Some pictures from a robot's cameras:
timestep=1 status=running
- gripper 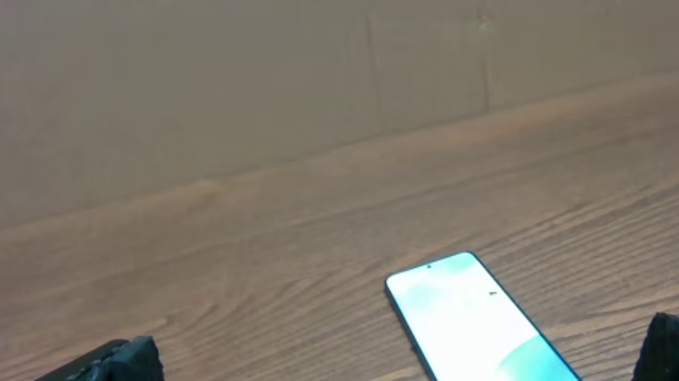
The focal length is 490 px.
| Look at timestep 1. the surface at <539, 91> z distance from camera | 65 cm. |
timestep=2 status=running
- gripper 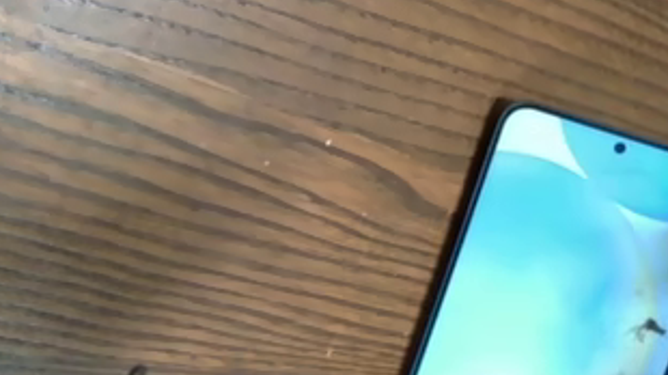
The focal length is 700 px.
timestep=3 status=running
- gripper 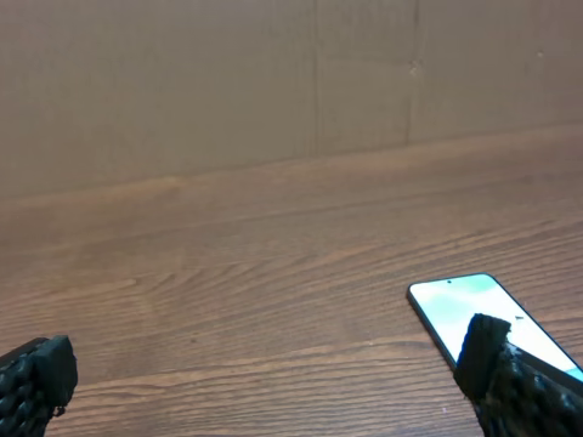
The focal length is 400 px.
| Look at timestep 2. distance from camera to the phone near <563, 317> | 22 cm. |
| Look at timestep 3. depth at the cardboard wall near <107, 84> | 52 cm. |
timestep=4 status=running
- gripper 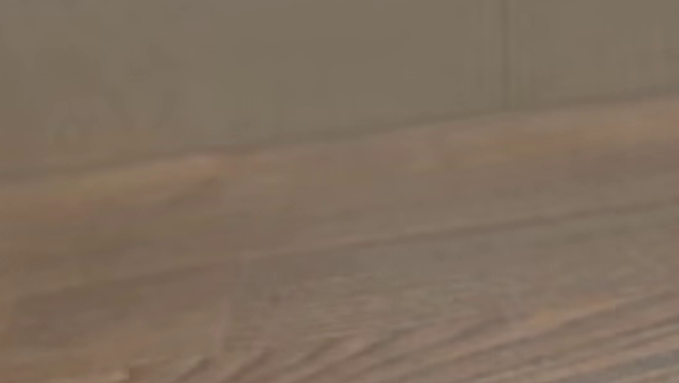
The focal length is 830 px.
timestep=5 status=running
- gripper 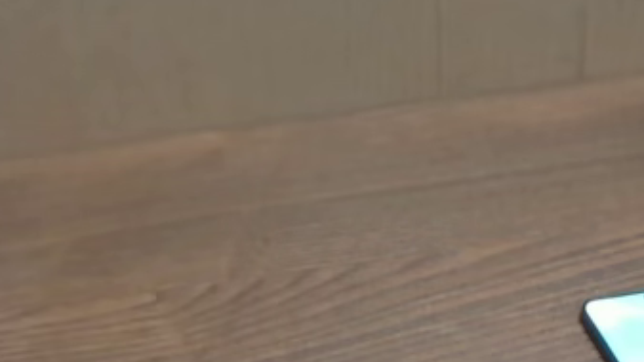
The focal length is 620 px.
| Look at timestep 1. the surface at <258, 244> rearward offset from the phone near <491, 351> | 17 cm. |
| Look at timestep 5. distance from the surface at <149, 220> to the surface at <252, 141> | 14 cm. |
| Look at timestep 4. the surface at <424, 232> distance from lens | 48 cm. |
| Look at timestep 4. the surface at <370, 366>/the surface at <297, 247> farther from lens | The surface at <297, 247>. |
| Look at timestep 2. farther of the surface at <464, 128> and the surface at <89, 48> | The surface at <464, 128>. |
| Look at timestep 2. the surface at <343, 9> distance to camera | 18 cm. |
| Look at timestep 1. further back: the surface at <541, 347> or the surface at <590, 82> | The surface at <590, 82>. |
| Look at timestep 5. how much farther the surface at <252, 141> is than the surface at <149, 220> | 10 cm. |
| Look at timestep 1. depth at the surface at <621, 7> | 62 cm. |
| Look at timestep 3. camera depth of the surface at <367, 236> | 43 cm. |
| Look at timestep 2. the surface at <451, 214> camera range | 22 cm. |
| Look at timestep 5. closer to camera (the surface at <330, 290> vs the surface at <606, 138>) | The surface at <330, 290>. |
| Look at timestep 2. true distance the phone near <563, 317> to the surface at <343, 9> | 12 cm. |
